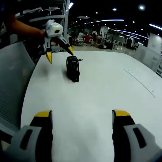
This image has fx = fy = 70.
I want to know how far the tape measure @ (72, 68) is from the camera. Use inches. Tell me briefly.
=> About 11.1 in from the camera.
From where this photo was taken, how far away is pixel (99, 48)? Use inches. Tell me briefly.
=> It's roughly 150.8 in from the lens.
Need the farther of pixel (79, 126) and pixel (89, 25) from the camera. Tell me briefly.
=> Pixel (89, 25) sits farther back.
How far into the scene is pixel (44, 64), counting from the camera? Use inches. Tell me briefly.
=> That's 16.3 in.
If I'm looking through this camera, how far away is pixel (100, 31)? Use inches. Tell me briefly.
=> Around 178.9 in.
